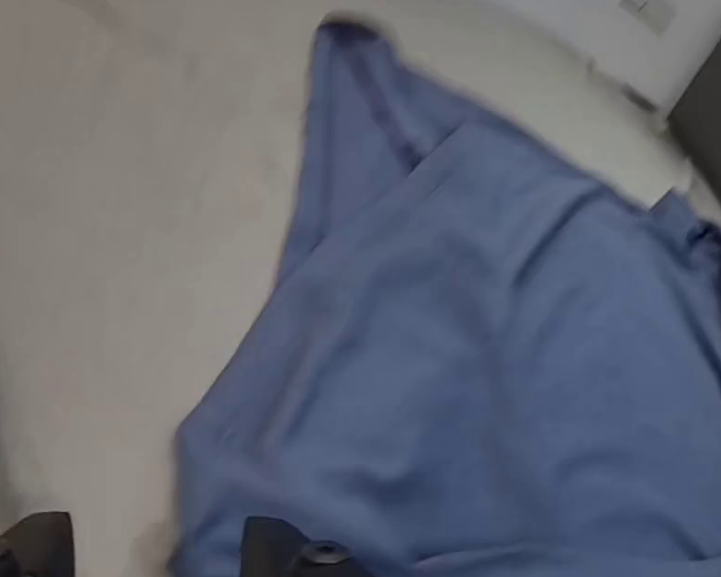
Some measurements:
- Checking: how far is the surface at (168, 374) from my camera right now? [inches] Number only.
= 8.2
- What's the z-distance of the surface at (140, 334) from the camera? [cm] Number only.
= 21.1
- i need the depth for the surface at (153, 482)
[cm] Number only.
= 17.8
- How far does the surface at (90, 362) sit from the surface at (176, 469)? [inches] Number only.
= 2.3
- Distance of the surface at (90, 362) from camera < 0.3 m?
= Yes.
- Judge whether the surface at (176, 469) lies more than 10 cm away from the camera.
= Yes.
